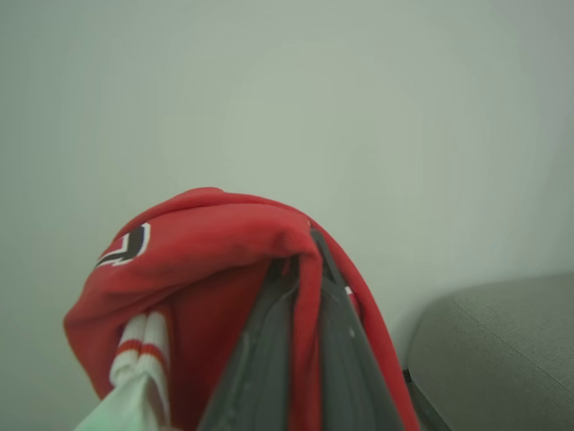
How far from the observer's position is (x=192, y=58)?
16.17 inches

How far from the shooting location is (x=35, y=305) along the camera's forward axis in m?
0.45

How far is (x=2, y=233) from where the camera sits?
0.41m

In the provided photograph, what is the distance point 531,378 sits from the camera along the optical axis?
0.42 meters

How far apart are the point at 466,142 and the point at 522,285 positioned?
14.73 inches

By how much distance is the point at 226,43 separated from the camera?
416mm

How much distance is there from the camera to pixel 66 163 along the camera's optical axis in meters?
0.41

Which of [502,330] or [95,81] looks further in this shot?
[502,330]

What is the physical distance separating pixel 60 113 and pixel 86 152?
5.6 centimetres

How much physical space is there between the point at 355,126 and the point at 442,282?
0.45 metres

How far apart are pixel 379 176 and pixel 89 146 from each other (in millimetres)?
472

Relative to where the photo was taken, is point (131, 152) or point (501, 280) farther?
point (501, 280)

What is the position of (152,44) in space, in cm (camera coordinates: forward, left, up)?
(39.3, 17.8, 22.7)

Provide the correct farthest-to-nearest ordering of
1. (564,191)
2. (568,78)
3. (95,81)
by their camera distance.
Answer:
(564,191)
(568,78)
(95,81)

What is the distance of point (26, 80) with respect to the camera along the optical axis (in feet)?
1.20

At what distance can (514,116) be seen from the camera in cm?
58.1

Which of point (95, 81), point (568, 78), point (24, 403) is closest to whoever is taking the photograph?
point (95, 81)

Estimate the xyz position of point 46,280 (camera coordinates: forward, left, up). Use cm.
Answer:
(44.0, 36.8, -9.9)

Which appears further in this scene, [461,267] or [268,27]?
[461,267]

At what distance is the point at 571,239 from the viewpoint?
0.77 m

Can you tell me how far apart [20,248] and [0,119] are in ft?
0.58

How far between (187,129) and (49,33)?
0.19m

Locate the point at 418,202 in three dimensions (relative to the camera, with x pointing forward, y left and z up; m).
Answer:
(0.588, -0.275, 0.027)
